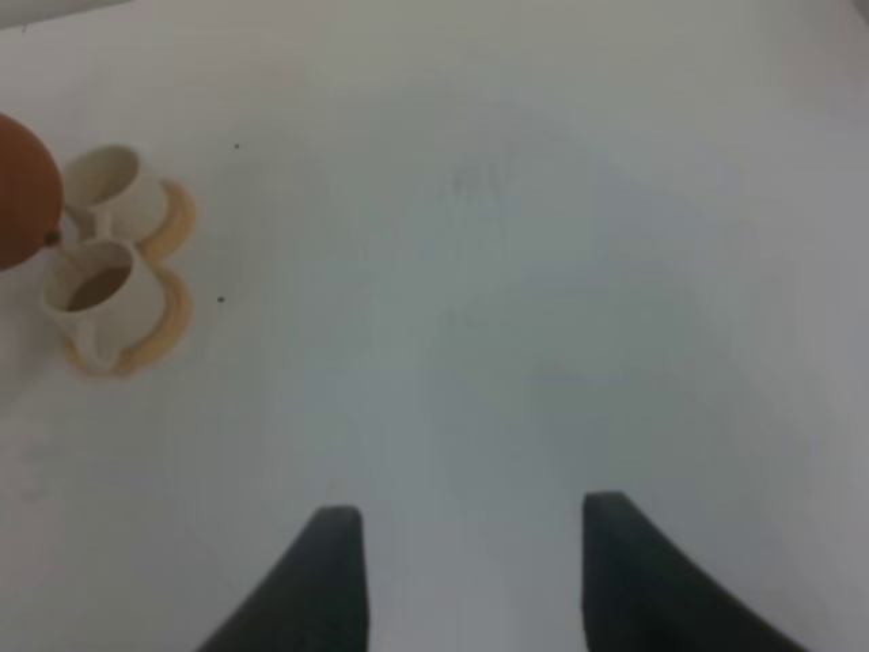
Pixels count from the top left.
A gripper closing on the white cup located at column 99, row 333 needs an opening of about 0.059 m.
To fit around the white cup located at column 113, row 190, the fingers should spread 0.054 m.
